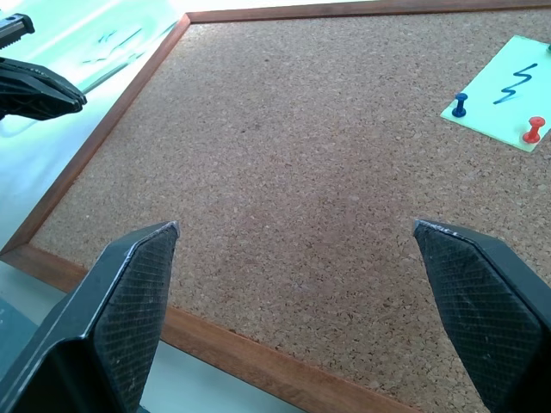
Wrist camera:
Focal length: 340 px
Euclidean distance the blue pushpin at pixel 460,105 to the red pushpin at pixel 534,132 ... 4.0 centimetres
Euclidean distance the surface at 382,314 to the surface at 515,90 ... 15.4 centimetres
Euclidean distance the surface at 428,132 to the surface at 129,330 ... 19.4 centimetres
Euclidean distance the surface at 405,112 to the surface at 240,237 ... 13.0 centimetres
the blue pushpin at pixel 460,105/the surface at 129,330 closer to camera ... the surface at 129,330
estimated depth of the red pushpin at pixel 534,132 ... 17.5 centimetres
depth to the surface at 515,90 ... 19.7 centimetres
